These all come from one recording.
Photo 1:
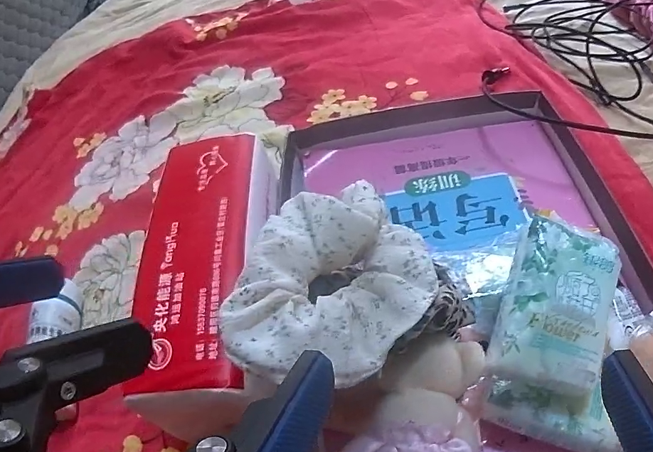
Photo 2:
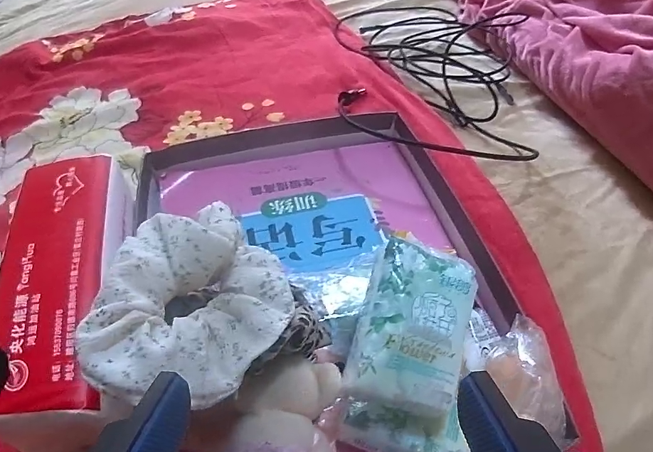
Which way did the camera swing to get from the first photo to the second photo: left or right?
right
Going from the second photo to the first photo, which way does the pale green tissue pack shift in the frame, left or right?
right
